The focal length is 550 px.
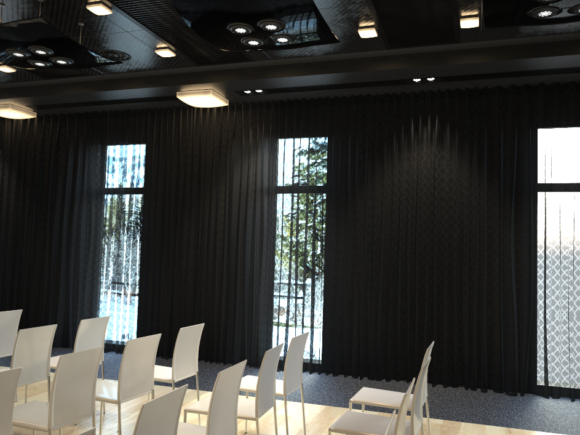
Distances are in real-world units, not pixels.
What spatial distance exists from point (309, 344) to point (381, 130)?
2.82 meters

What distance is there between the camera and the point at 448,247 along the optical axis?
6302mm

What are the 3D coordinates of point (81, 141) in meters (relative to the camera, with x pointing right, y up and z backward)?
(-3.10, 1.13, -8.16)

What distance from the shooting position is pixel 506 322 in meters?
6.01

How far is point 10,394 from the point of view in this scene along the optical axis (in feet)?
9.09

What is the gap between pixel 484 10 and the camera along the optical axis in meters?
3.91

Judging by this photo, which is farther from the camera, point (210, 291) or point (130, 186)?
point (130, 186)

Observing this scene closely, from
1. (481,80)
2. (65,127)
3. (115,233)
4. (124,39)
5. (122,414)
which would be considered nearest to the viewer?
(122,414)

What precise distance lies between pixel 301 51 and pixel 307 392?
3682mm

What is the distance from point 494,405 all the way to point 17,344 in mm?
4488

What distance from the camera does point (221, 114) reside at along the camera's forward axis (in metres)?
7.36

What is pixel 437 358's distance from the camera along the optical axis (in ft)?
20.6

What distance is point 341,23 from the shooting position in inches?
203

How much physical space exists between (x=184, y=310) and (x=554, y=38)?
5.37m

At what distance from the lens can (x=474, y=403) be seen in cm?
561

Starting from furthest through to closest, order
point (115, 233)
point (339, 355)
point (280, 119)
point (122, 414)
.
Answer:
point (115, 233)
point (280, 119)
point (339, 355)
point (122, 414)

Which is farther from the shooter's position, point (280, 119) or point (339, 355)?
point (280, 119)

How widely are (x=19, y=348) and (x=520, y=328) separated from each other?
16.3 ft

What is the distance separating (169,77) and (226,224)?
6.51 feet

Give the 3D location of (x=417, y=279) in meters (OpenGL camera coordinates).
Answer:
(1.49, -0.72, -6.32)

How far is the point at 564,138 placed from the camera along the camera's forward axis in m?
6.02

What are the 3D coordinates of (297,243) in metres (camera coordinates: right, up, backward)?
(0.09, -0.32, -6.82)

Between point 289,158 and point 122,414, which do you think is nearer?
point 122,414
